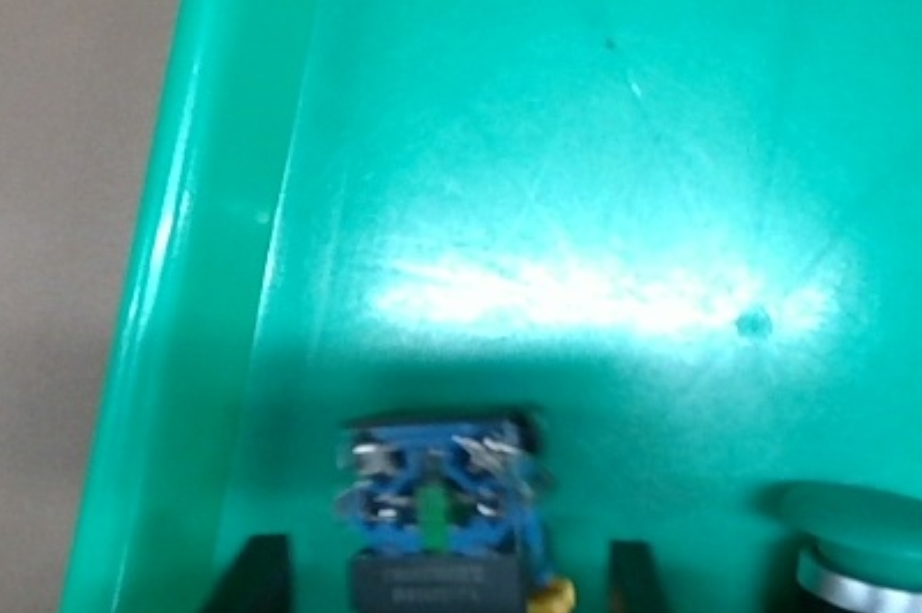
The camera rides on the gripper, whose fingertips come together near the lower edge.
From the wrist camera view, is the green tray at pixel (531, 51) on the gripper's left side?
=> nope
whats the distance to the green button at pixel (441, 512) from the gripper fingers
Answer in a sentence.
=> Right now, the green button at pixel (441, 512) is 20 mm from the gripper tips.
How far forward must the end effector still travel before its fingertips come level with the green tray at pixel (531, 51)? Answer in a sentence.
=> Only counting the approach direction, the green tray at pixel (531, 51) is forward of the fingertip plane by 47 mm.
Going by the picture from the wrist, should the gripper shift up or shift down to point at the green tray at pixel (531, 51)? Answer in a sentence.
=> The gripper, to aim squarely at the green tray at pixel (531, 51), must move in the image up.
